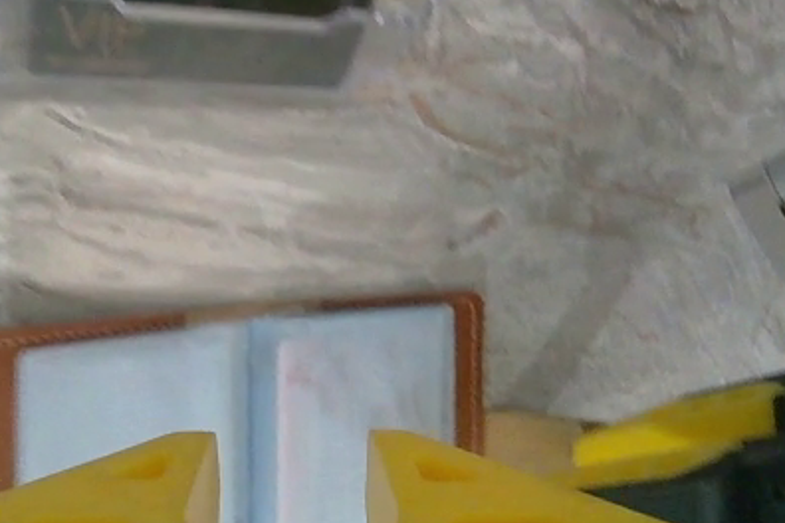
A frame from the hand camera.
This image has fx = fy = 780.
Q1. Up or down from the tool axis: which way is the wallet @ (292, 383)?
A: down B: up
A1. A

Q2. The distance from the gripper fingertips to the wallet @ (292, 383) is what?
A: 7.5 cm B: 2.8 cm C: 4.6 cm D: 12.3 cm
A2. D

